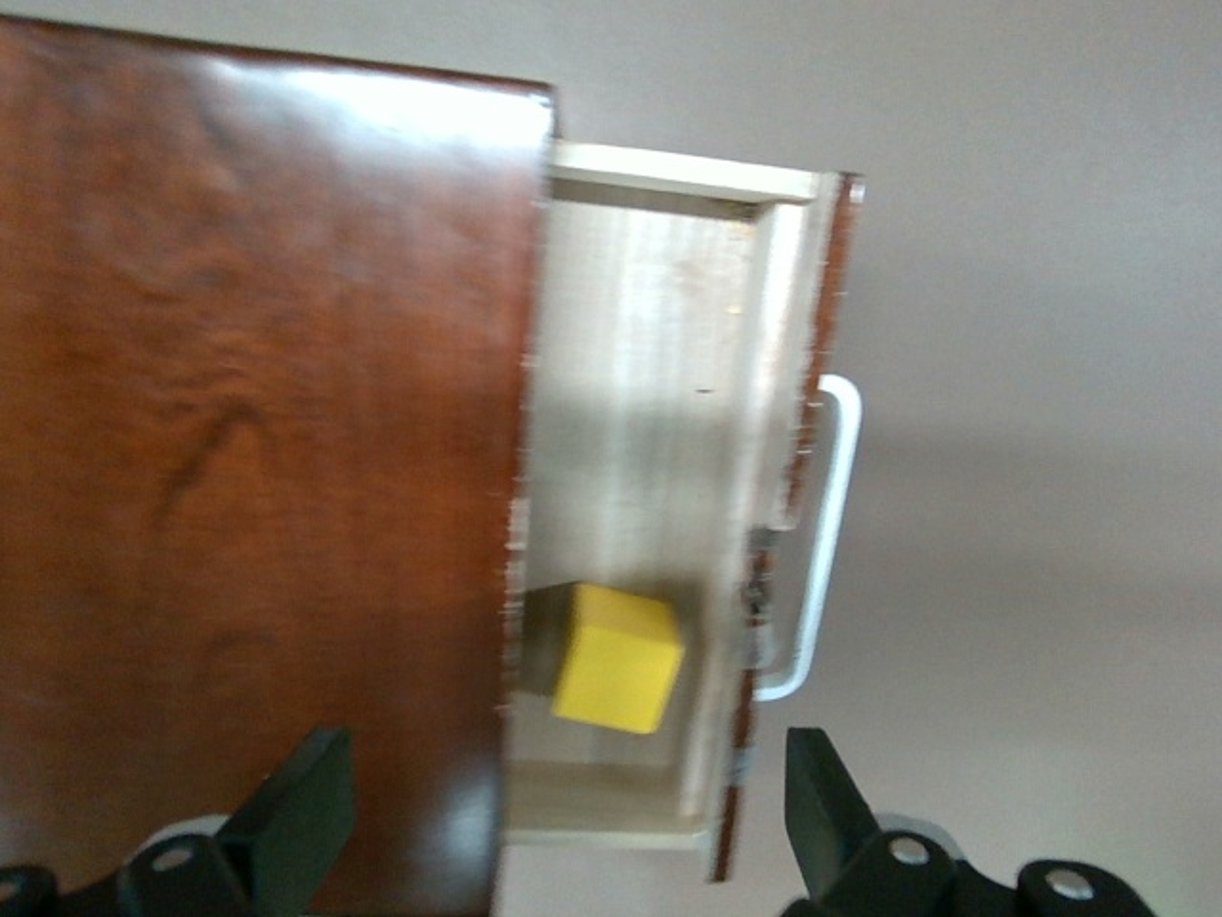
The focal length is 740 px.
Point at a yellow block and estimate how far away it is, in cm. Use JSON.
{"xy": [625, 648], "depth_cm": 33.4}
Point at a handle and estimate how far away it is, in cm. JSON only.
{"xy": [799, 667], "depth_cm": 54.2}
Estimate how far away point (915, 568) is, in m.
0.524
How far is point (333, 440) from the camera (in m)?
0.265
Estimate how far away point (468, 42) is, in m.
0.414
